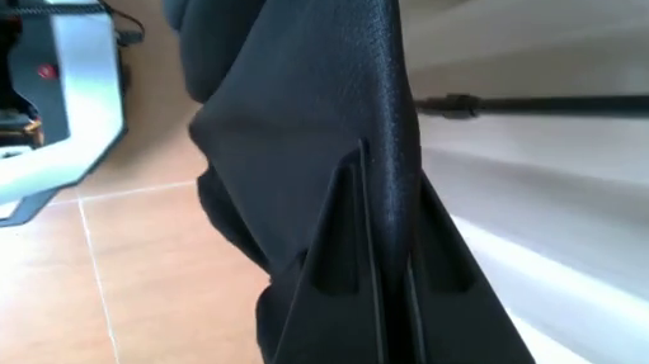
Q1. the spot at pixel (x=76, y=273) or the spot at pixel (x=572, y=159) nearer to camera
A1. The spot at pixel (x=572, y=159) is in front.

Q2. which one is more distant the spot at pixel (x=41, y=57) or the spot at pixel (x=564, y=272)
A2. Looks like the spot at pixel (x=41, y=57).

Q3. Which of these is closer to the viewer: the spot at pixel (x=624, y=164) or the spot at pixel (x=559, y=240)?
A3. The spot at pixel (x=624, y=164), I think.

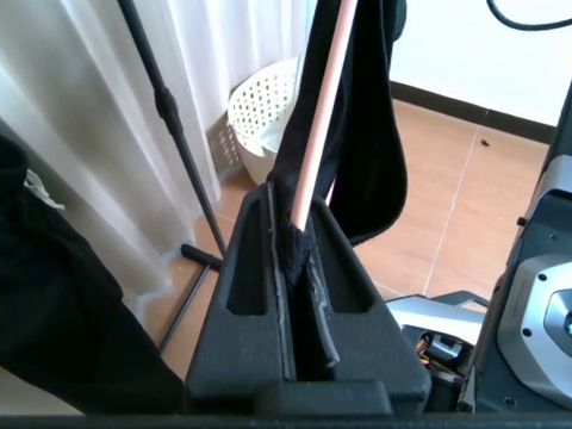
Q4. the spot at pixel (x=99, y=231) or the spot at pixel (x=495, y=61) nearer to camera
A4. The spot at pixel (x=99, y=231) is in front.

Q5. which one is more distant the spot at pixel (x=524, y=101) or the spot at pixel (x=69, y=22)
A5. Looks like the spot at pixel (x=524, y=101).

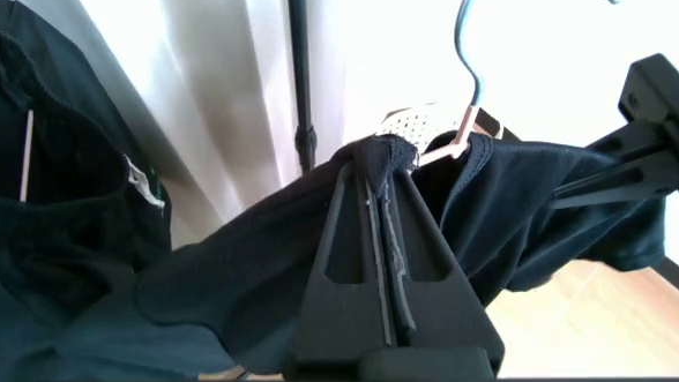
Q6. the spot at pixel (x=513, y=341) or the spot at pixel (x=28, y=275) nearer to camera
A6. The spot at pixel (x=28, y=275) is in front.

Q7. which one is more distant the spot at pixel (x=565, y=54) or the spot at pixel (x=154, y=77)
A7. Looks like the spot at pixel (x=565, y=54).

